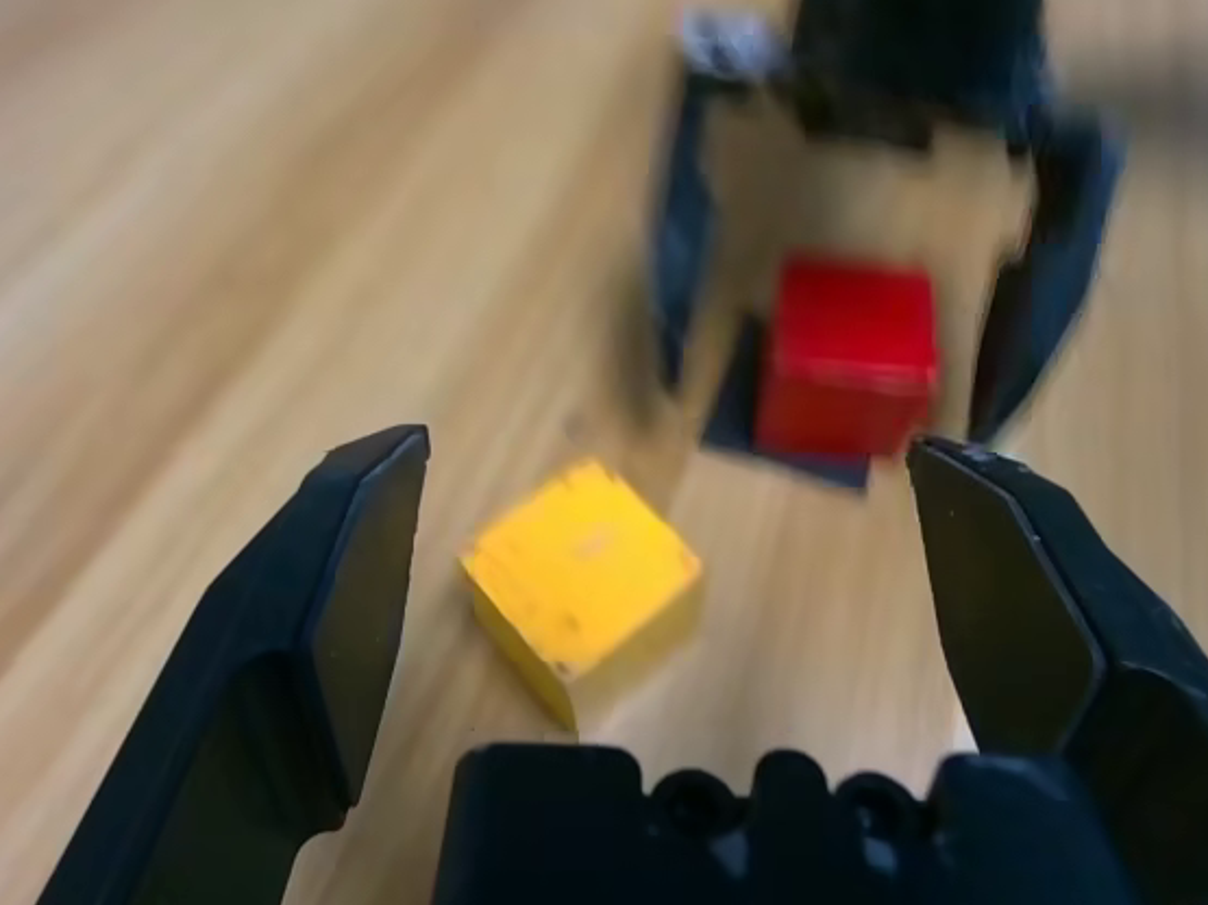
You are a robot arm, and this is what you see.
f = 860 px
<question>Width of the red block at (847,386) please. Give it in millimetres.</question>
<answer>About 41 millimetres.</answer>
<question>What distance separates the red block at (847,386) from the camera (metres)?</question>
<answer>Looks like 0.210 metres.</answer>
